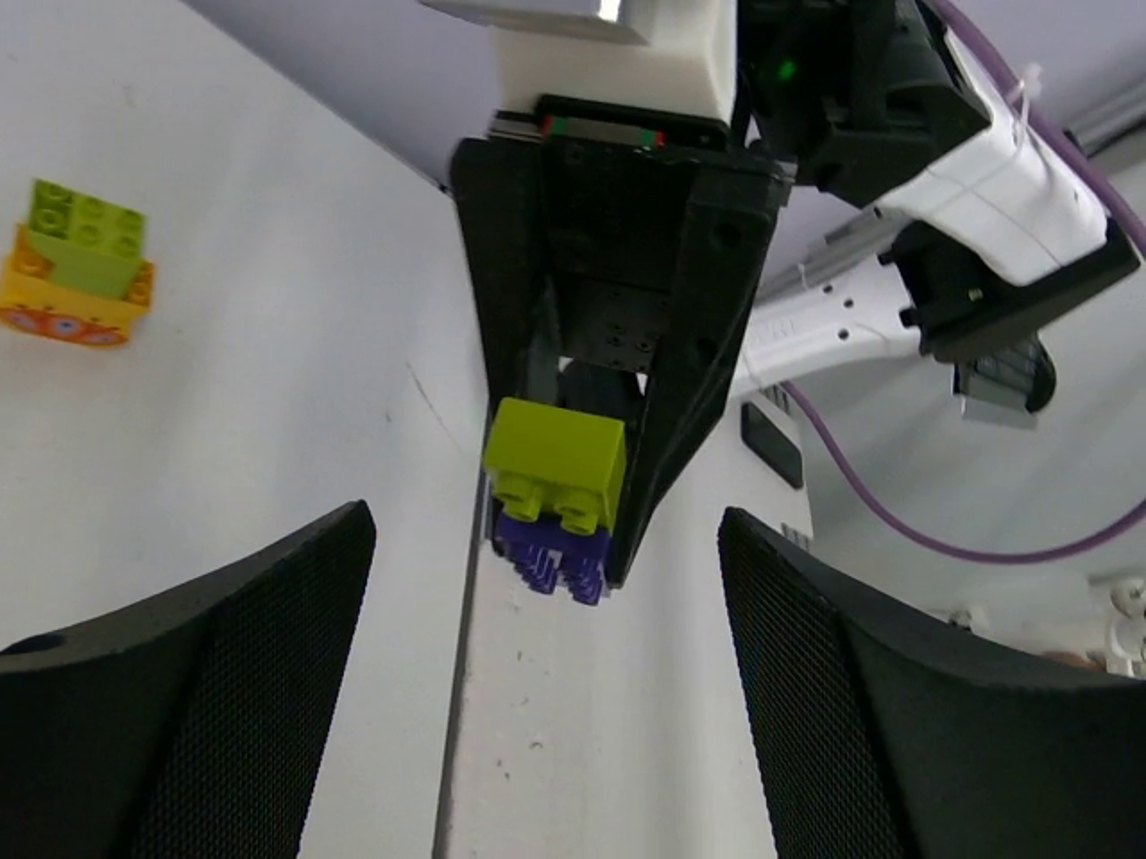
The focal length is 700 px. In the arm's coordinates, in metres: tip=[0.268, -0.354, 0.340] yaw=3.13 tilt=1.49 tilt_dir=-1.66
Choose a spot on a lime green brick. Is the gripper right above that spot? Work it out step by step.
Lime green brick: at (557, 460)
Where the gripper would land: (114, 719)
Offset right in the image ~ 0.010 m
Offset up in the image ~ 0.022 m
Image right, in the arm's axes = (cos(yaw), sin(yaw)) = (cos(3.13), sin(3.13)) = (-1.000, 0.012)
Image up, in the arm's axes = (-sin(yaw), cos(yaw)) = (-0.012, -1.000)
Move = offset right * image right + offset up * image up = 0.010 * (-1.000, 0.012) + 0.022 * (-0.012, -1.000) = (-0.010, -0.022) m
Goal = tip + move = (0.268, -0.354) + (-0.010, -0.022) = (0.258, -0.376) m
Distance to move = sqrt((-0.010)**2 + (-0.022)**2) = 0.024 m
Lined up (within 0.02 m)? 0.024 >= 0.02, so no
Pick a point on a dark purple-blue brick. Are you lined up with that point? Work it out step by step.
Dark purple-blue brick: at (550, 553)
Where the gripper would land: (114, 719)
Offset right in the image ~ 0.036 m
Offset up in the image ~ 0.014 m
Image right, in the arm's axes = (cos(yaw), sin(yaw)) = (cos(3.13), sin(3.13)) = (-1.000, 0.012)
Image up, in the arm's axes = (-sin(yaw), cos(yaw)) = (-0.012, -1.000)
Move = offset right * image right + offset up * image up = 0.036 * (-1.000, 0.012) + 0.014 * (-0.012, -1.000) = (-0.036, -0.014) m
Goal = tip + move = (0.268, -0.354) + (-0.036, -0.014) = (0.232, -0.368) m
Distance to move = sqrt((-0.036)**2 + (-0.014)**2) = 0.039 m
Lined up (within 0.02 m)? 0.039 >= 0.02, so no
